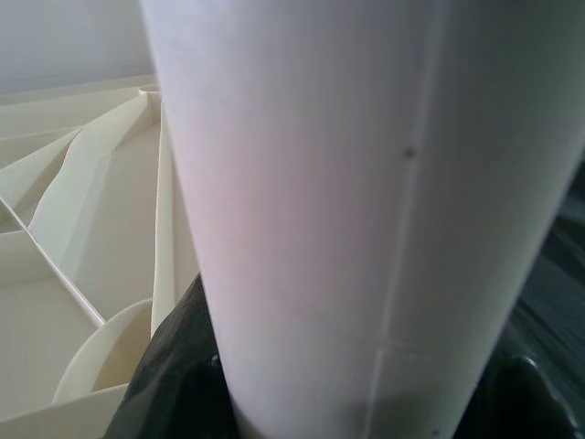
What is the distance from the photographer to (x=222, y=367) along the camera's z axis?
2.41 inches

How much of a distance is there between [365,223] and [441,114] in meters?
0.015

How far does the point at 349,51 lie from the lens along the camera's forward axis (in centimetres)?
3.9

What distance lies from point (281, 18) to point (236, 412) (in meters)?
0.060

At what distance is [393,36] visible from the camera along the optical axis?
38mm

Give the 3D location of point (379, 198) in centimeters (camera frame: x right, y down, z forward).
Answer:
(1.1, -0.2, 4.5)

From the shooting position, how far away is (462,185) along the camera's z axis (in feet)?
0.146

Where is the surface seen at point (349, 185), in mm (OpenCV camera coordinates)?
(7, -4, 44)

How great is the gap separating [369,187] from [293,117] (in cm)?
1.2

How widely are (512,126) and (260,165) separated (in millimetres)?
30

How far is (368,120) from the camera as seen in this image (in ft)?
0.135

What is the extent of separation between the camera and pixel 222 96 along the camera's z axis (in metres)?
0.045

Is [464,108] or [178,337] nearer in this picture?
[464,108]

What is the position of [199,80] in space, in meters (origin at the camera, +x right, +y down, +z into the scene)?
(-0.012, -0.017, 0.046)

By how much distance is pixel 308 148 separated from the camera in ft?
0.144

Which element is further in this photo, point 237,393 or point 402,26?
point 237,393

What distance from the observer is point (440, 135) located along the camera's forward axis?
0.137 ft

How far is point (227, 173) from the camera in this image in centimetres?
4.9
